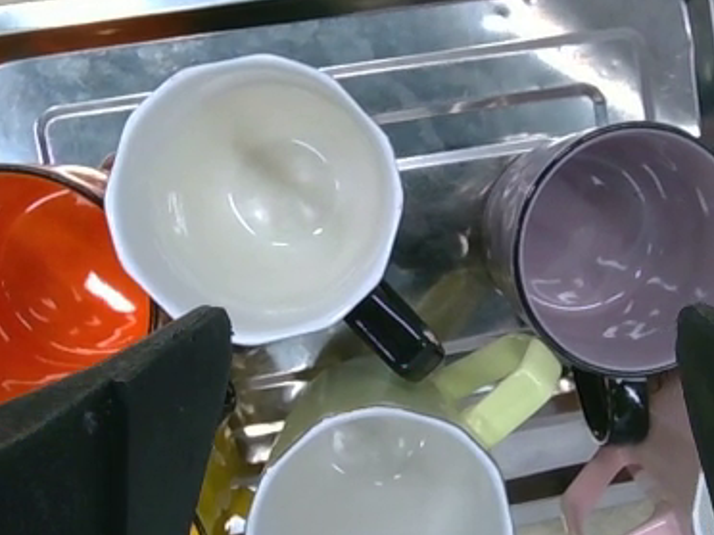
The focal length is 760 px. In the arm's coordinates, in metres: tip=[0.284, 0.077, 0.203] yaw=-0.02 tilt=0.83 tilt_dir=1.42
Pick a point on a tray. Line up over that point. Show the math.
Tray: at (480, 54)
Spot straight below the gripper: (395, 243)
Error right in the image ≈ 0.038 m
Error up in the image ≈ 0.084 m
Image right, in the arm's axes = (cos(yaw), sin(yaw)) = (cos(-0.02), sin(-0.02)) = (1.000, -0.020)
Image up, in the arm's axes = (-sin(yaw), cos(yaw)) = (0.020, 1.000)
Move = error right × image right + error up × image up = 0.038 × (1.000, -0.020) + 0.084 × (0.020, 1.000) = (0.040, 0.083) m
New position = tip + move = (0.284, 0.077) + (0.040, 0.083) = (0.324, 0.160) m
Length of the move = √(0.040² + 0.083²) = 0.092 m
Lined up to begin with (within 0.02 m)? 0.092 ≥ 0.02, so no
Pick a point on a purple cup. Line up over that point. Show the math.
Purple cup: at (618, 227)
Spot straight below the gripper: (395, 243)
Error right in the image ≈ 0.101 m
Error up in the image ≈ 0.007 m
Image right, in the arm's axes = (cos(yaw), sin(yaw)) = (cos(-0.02), sin(-0.02)) = (1.000, -0.020)
Image up, in the arm's axes = (-sin(yaw), cos(yaw)) = (0.020, 1.000)
Move = error right × image right + error up × image up = 0.101 × (1.000, -0.020) + 0.007 × (0.020, 1.000) = (0.101, 0.005) m
New position = tip + move = (0.284, 0.077) + (0.101, 0.005) = (0.385, 0.082) m
Length of the move = √(0.101² + 0.005²) = 0.101 m
Lined up to begin with (within 0.02 m)? 0.101 ≥ 0.02, so no
